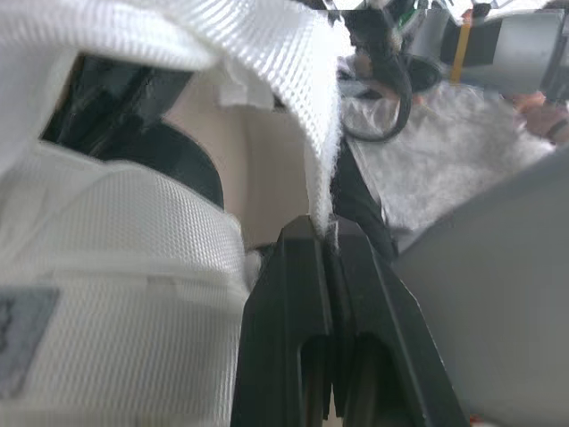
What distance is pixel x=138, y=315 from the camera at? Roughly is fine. Looks like 77 millimetres.
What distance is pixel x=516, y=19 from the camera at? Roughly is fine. Looks like 293 millimetres.
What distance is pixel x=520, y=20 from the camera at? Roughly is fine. Looks like 293 millimetres.
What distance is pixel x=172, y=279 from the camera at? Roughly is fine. Looks like 86 millimetres.
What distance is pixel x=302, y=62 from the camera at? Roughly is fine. Looks like 70 millimetres.
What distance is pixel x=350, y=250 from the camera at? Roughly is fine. Looks like 72 millimetres.
